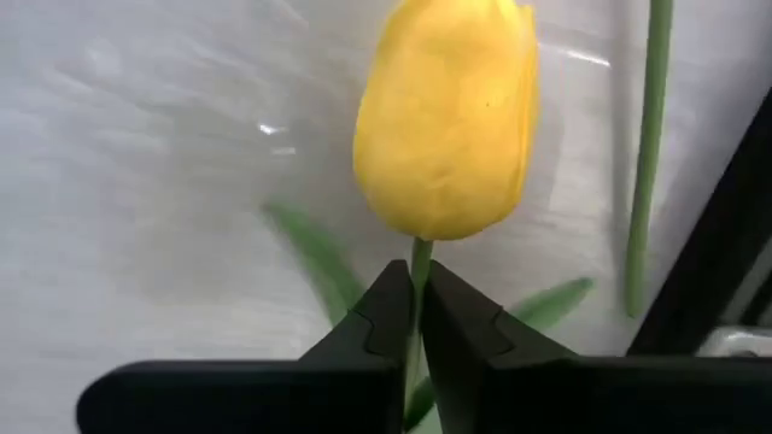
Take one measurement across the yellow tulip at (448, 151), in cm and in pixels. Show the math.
Physical span ≈ 3.7 cm
Edge pixels: (354, 151), (530, 151)
Apparent span = 530 − 354 = 176 px
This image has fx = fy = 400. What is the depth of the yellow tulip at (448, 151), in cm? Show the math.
Depth = focal length × physical span ÷ apparent span = 400 × 3.7 ÷ 176 = 8.4 cm
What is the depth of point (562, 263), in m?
0.123
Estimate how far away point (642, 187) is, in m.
0.112
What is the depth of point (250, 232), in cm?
11.4
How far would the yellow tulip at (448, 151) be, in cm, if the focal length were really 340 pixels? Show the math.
Depth = focal length × physical span ÷ apparent span = 340 × 3.7 ÷ 176 = 7.1 cm
